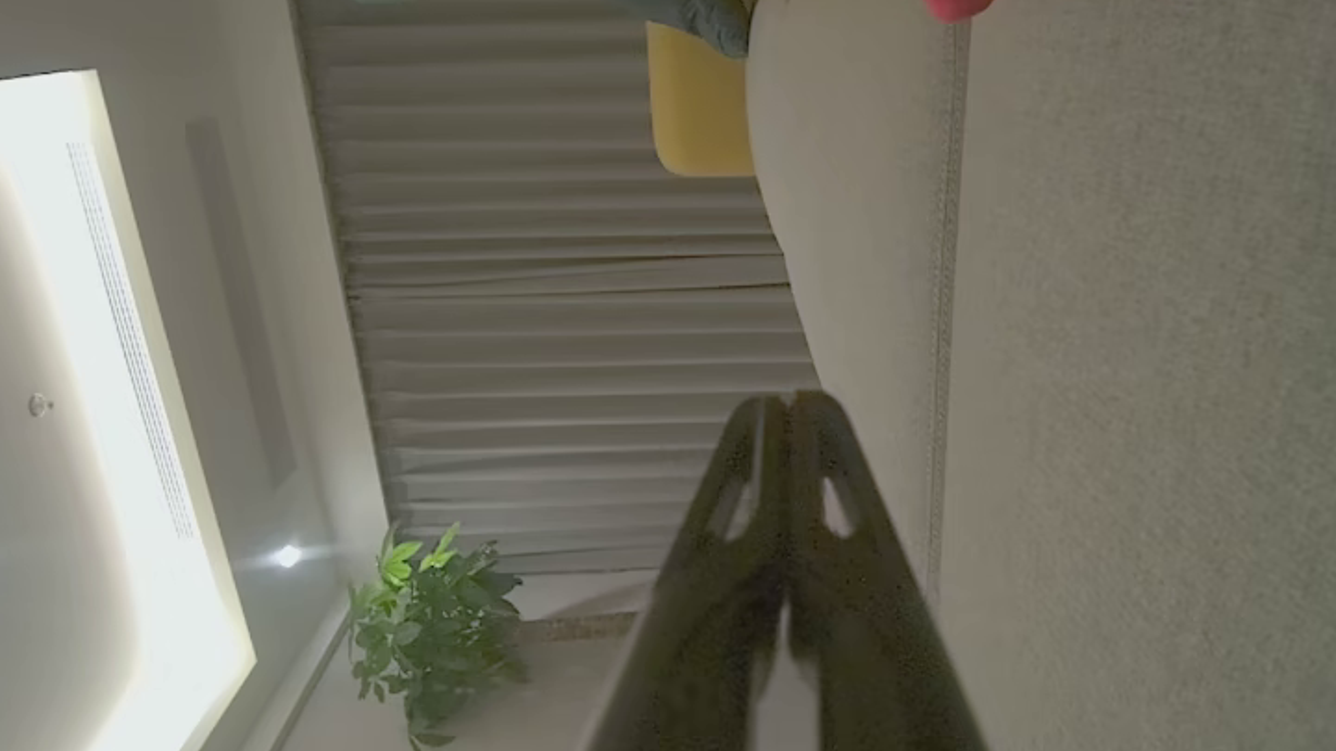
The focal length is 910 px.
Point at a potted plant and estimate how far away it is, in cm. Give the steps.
Pixel: (436, 616)
Edges: (362, 690), (501, 571)
Span in pixels = sqrt((501 - 362)^2 + (690 - 571)^2) = 183 px
Real span: about 74.0 cm
Depth = focal length * real span / span in pixels = 910 * 74.0 / 183 = 368.0 cm
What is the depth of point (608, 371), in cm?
419.6
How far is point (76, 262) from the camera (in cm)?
291.8
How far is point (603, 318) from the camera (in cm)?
411.1
